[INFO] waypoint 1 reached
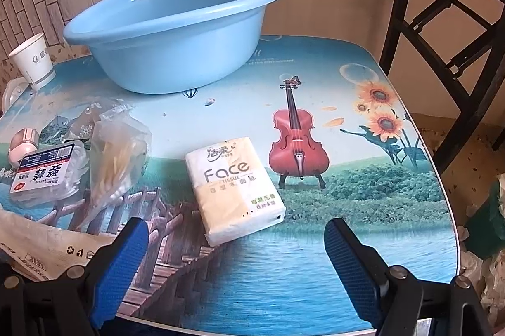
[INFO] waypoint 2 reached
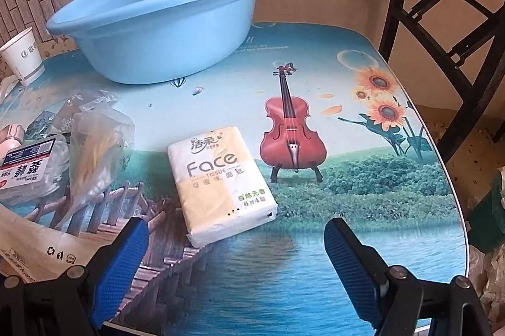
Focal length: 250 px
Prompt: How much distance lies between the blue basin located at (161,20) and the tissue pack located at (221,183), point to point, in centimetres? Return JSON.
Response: {"result_cm": 13}

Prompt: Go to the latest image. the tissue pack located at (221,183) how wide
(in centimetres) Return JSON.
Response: {"result_cm": 5}

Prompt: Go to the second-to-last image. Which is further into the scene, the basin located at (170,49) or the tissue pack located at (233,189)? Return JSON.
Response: {"result": "basin"}

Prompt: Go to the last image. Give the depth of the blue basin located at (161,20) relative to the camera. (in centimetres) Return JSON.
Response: {"result_cm": 16}

